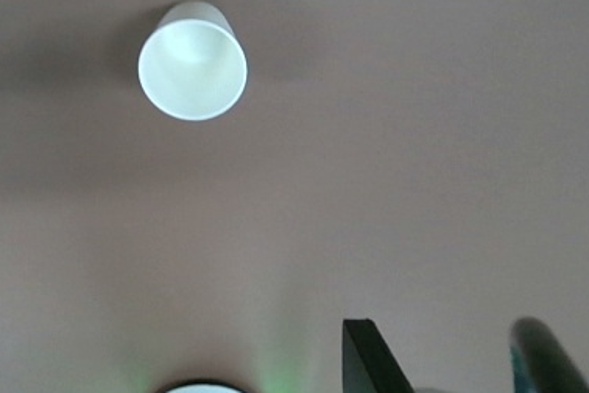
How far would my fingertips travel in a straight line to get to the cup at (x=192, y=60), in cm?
about 33.3 centimeters
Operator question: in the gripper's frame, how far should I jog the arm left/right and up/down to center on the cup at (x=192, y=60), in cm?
0.4 centimeters right, 6.2 centimeters up
